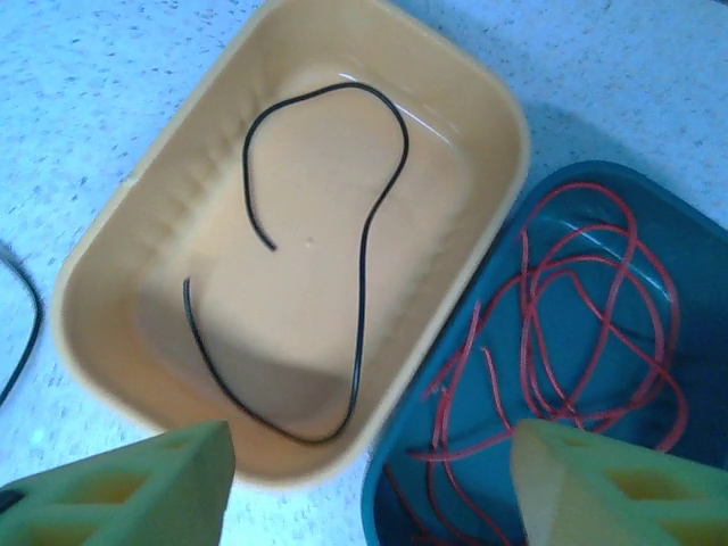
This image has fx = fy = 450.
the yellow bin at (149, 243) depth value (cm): 24.7
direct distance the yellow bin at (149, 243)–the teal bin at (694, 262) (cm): 32.0
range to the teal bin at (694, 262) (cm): 26.7
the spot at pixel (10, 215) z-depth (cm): 26.3
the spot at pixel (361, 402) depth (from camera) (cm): 23.6
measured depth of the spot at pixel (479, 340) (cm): 28.1
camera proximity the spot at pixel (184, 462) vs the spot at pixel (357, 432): spot at pixel (184, 462)
